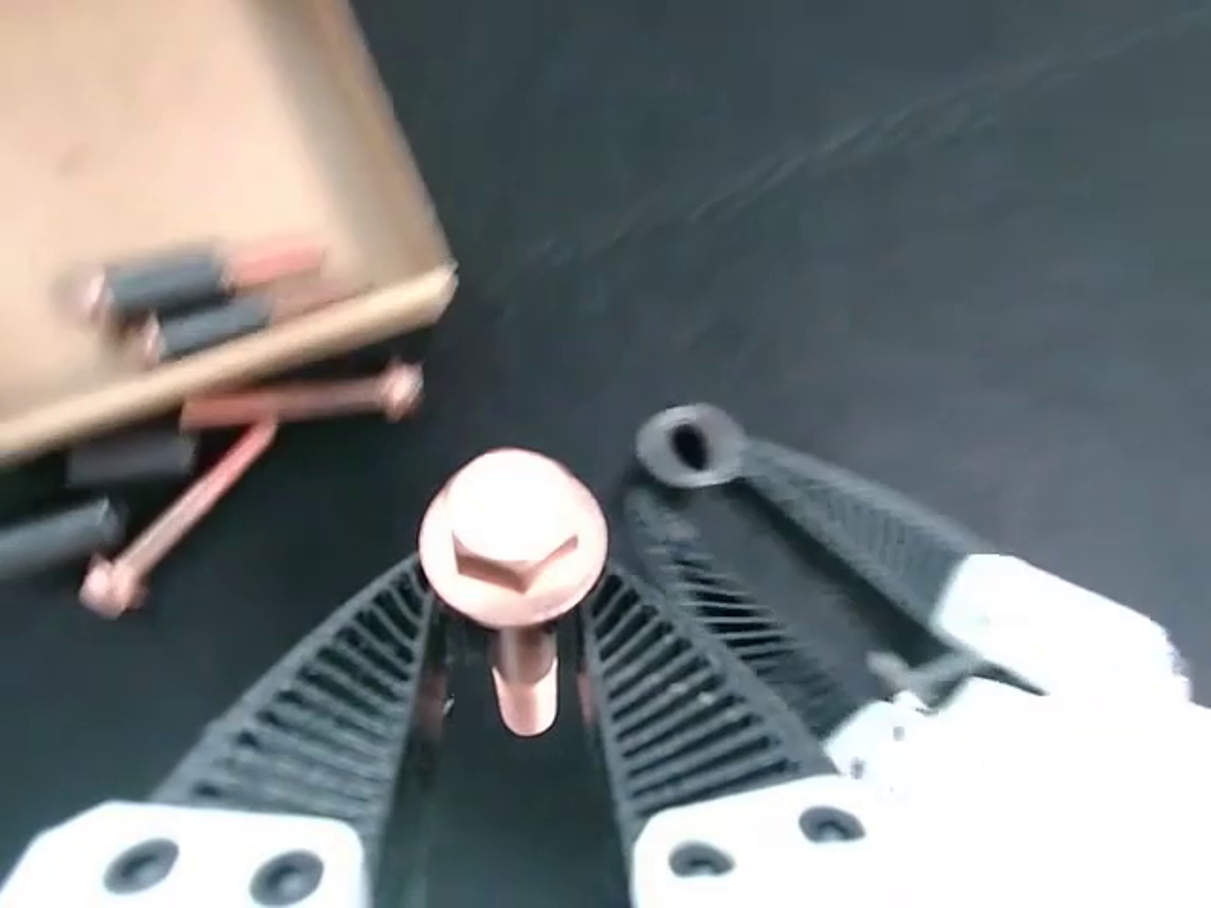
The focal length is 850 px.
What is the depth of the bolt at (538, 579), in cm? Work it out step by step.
Physical span ≈ 1.9 cm
Opposite edges: (468, 617), (606, 543)
Span in the image = √((606 - 468)² + (617 - 543)²) = 157 px
Distance from the camera = focal length · physical span / span in the image = 850 · 1.9 / 157 = 10.3 cm
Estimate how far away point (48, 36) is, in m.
0.277
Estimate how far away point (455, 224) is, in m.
0.300
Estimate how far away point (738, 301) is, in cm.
31.4
